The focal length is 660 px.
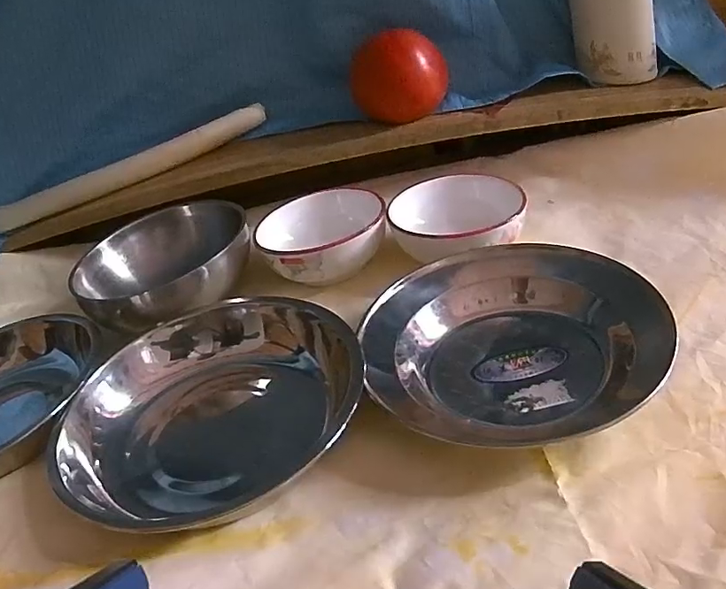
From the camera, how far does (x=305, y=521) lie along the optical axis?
0.862ft

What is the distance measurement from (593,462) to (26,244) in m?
0.445

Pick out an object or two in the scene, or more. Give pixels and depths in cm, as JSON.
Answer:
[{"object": "white flask", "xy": [613, 15], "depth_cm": 43.4}, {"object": "wooden shelf", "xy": [529, 121], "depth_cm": 44.8}, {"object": "red tomato", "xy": [397, 74], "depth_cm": 43.5}, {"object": "steel bowl", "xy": [161, 263], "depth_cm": 43.9}, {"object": "sticker", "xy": [519, 364], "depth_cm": 32.2}]

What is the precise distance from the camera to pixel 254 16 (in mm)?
473

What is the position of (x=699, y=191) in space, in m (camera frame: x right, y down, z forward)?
(0.245, -0.084, 0.434)

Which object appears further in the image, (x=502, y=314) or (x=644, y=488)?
(x=502, y=314)

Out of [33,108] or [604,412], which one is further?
[33,108]

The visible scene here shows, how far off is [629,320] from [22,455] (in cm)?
32.7

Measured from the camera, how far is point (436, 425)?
0.270m

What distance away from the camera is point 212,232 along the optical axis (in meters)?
0.439

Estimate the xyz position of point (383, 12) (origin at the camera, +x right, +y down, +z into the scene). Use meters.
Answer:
(0.015, -0.215, 0.464)

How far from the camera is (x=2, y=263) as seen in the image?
479 millimetres

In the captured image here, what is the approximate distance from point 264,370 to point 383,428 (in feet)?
0.262

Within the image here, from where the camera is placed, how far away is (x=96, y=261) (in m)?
0.433

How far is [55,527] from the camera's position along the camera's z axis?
0.279 metres

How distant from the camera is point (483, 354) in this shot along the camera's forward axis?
1.091ft

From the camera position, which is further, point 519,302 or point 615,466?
point 519,302

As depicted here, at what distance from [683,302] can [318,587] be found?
0.808 feet
